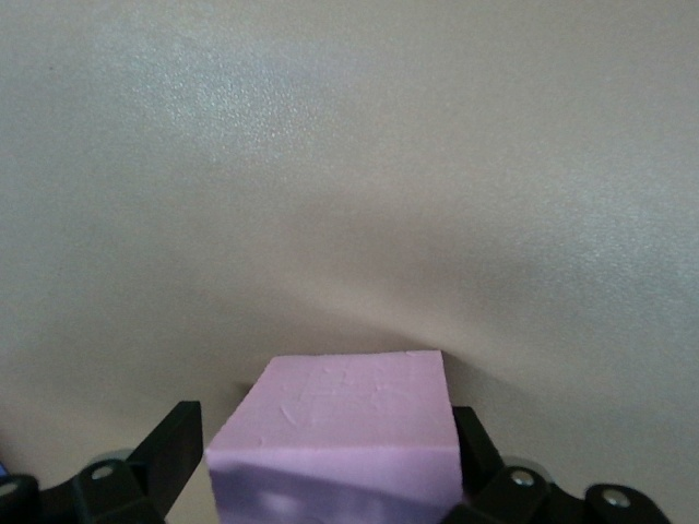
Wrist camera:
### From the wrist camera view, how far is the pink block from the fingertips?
My estimate: 5.9 cm.

